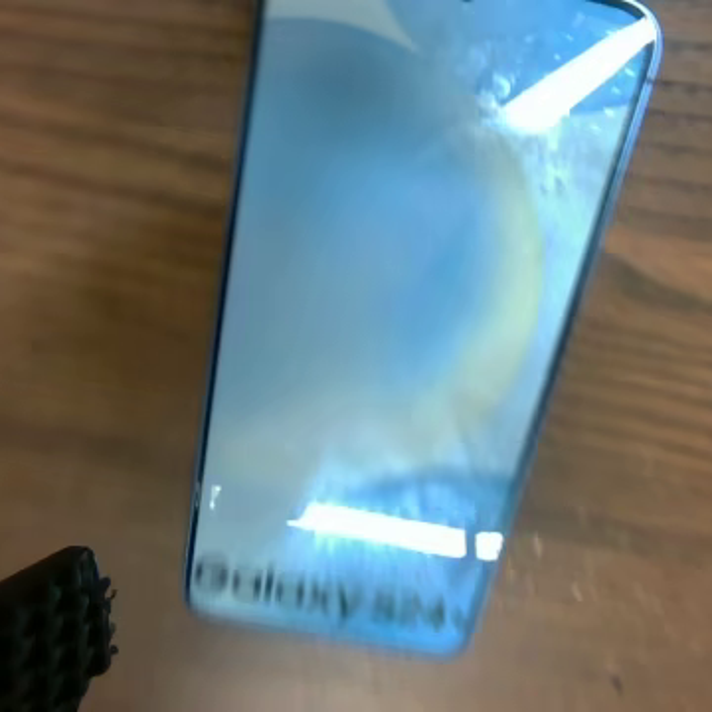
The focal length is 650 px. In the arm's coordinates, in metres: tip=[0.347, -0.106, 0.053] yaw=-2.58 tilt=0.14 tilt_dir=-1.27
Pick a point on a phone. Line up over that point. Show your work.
Phone: at (444, 111)
Where the gripper would land: (400, 429)
Error right in the image ≈ 0.008 m
Error up in the image ≈ 0.068 m
Image right, in the arm's axes = (cos(yaw), sin(yaw)) = (cos(-2.58), sin(-2.58)) = (-0.846, -0.533)
Image up, in the arm's axes = (-sin(yaw), cos(yaw)) = (0.533, -0.846)
Move = error right × image right + error up × image up = 0.008 × (-0.846, -0.533) + 0.068 × (0.533, -0.846) = (0.029, -0.062) m
Goal = tip + move = (0.347, -0.106) + (0.029, -0.062) = (0.376, -0.168) m
Length of the move = √(0.029² + (-0.062)²) = 0.068 m
Lined up to begin with (within 0.02 m)? 0.068 ≥ 0.02, so no
